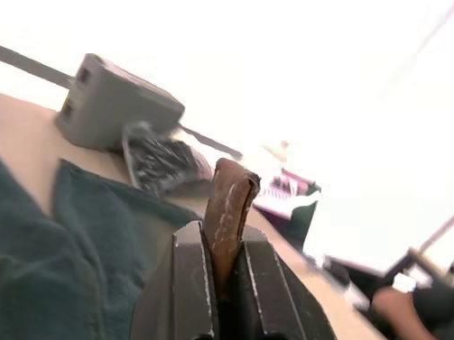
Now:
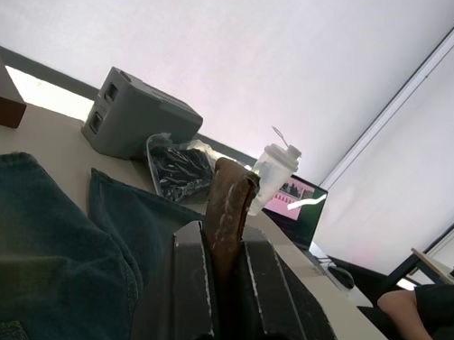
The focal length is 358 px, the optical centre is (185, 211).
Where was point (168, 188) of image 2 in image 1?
[147, 181]
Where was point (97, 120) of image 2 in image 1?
[69, 108]
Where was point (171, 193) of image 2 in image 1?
[150, 186]
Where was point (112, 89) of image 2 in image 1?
[85, 74]
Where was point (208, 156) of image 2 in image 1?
[192, 148]
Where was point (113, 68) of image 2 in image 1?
[87, 55]
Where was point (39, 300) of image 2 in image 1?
out of view
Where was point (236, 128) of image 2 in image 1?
[225, 121]
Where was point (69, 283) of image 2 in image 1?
[13, 288]
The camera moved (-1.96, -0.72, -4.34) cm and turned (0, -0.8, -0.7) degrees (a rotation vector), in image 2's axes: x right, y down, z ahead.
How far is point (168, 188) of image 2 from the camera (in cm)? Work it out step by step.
Same point in image 1: (147, 181)
Lens distortion: small
Without the rotation = (147, 181) rotated by (0, 0.8, 0.7) degrees = (152, 181)
Parallax in x = 152 - 168 = -16 px
Pixels from centre = 152 - 185 = -33 px
Depth = (focal length · move right - pixels from centre · move ahead) / parallax = (358 · (-1.96) - (-33) · (-4.34)) / (-16) = (-701.68 - 143.22) / (-16) = -844.9 / (-16) = 52.8 cm
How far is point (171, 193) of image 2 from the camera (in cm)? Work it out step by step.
Same point in image 1: (150, 186)
Lens distortion: small
Without the rotation = (150, 186) rotated by (0, 0.8, 0.7) degrees = (155, 186)
Parallax in x = 155 - 171 = -16 px
Pixels from centre = 155 - 185 = -30 px
Depth = (focal length · move right - pixels from centre · move ahead) / parallax = (358 · (-1.96) - (-30) · (-4.34)) / (-16) = (-701.68 - 130.2) / (-16) = -831.88 / (-16) = 52.0 cm
